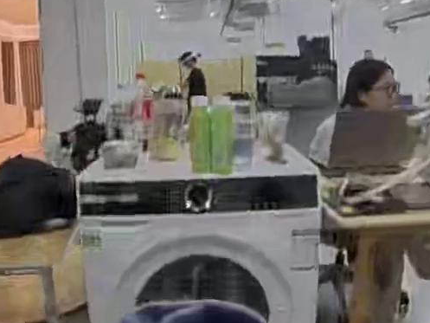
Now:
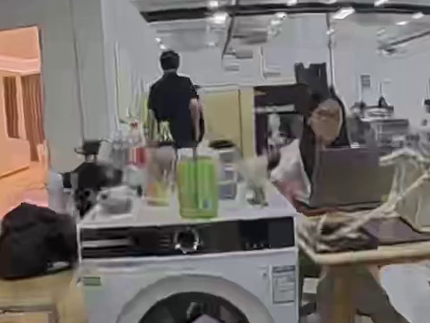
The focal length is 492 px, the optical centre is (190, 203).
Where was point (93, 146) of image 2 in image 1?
[92, 105]
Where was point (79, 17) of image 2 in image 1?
out of view
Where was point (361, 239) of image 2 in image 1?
[386, 203]
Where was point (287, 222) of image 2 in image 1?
[309, 180]
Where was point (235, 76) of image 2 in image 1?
[237, 47]
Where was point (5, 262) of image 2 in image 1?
out of view
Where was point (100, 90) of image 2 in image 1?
[100, 56]
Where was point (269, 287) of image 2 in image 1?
[287, 251]
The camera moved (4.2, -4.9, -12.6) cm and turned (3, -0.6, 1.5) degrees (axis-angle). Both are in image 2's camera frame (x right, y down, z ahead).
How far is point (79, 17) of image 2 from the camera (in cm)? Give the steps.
In image 1: out of view, so can't triangulate
Estimated depth ≈ 588.2 cm
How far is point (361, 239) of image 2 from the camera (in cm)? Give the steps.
In image 1: (386, 203)
Lens distortion: too large to triangulate
Estimated depth ≈ 127.8 cm
